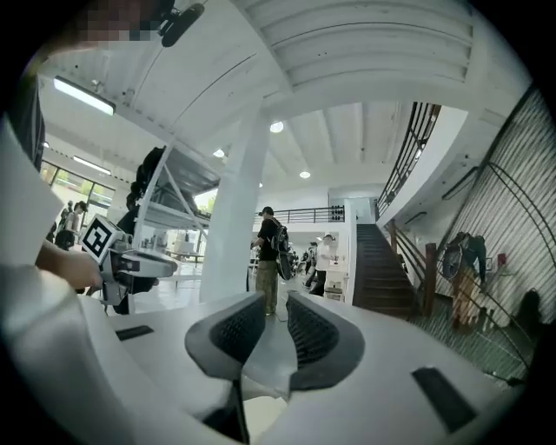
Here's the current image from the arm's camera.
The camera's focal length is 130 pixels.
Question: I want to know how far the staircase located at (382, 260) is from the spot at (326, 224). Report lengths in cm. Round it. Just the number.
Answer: 345

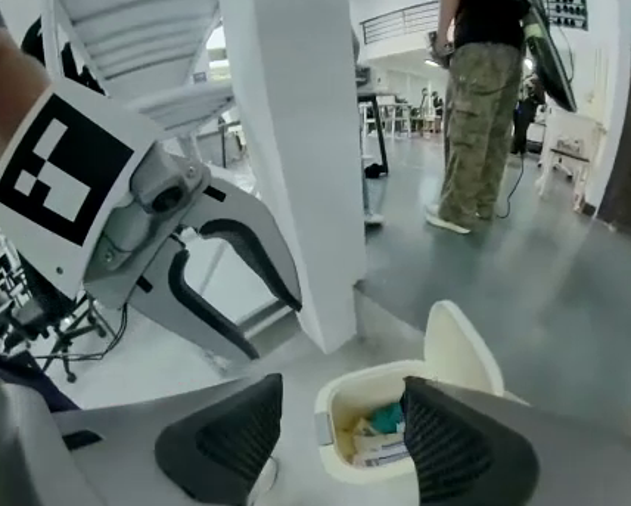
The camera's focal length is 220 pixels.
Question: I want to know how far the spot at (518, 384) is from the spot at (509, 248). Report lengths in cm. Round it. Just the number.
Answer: 75

